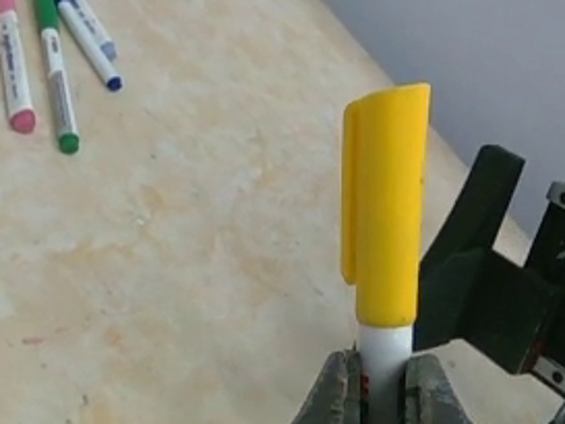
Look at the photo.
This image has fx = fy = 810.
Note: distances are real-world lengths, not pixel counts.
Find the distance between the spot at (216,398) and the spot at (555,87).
Just about 551 millimeters.
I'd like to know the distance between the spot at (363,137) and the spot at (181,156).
Approximately 412 millimeters.
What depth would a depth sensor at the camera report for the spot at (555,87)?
The spot at (555,87) sits about 808 millimeters away.
